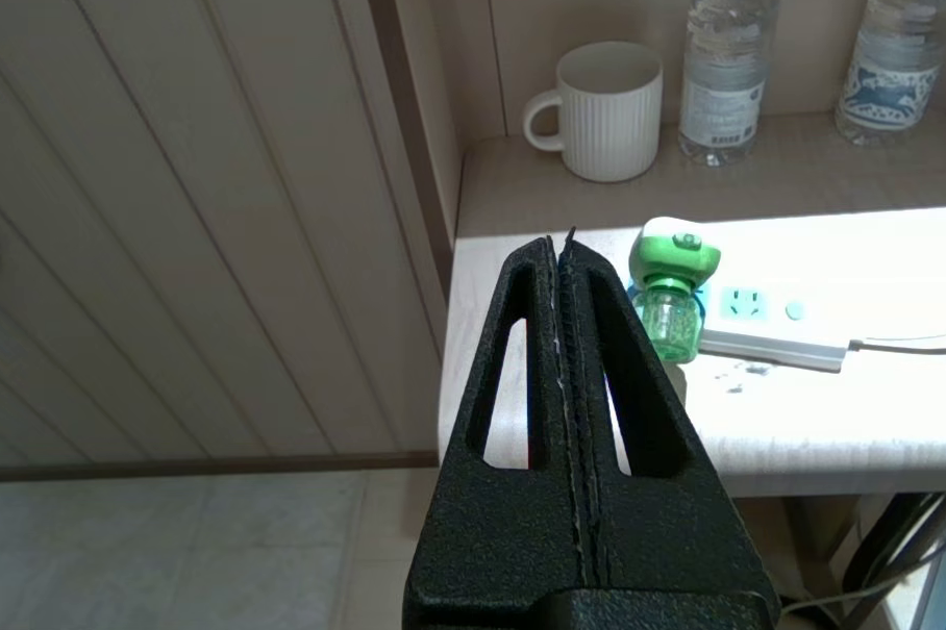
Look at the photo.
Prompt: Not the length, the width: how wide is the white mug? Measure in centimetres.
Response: approximately 11.4 cm

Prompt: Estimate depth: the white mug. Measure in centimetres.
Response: approximately 60.8 cm

